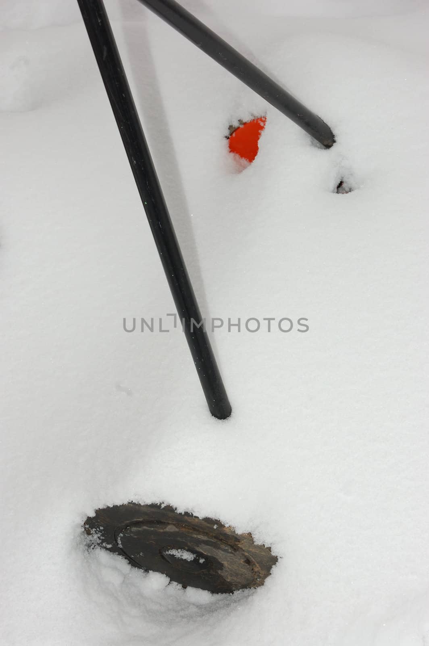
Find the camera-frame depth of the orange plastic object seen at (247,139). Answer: The depth is 973 mm.
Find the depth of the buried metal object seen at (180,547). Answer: The depth is 845 mm.
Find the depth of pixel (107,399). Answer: The depth is 845 mm.
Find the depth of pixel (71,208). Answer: The depth is 969 mm.
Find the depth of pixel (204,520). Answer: The depth is 780 mm.
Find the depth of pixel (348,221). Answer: The depth is 862 mm.
